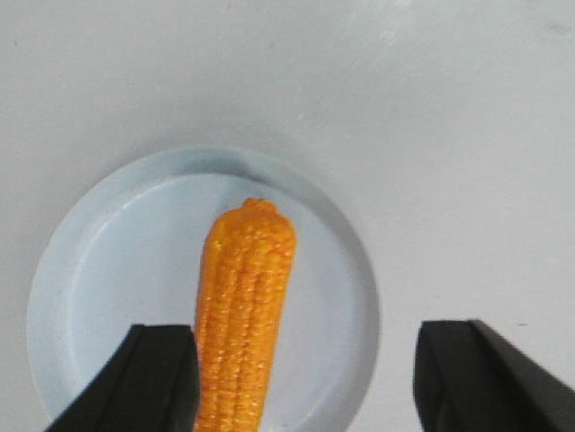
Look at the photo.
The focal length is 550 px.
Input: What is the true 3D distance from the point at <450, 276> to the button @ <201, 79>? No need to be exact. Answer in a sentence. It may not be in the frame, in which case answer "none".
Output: none
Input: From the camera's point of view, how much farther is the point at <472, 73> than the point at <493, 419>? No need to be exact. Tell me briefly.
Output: Something like 22 centimetres.
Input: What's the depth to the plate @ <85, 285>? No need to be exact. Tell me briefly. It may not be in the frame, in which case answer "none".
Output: Somewhere near 30 centimetres.
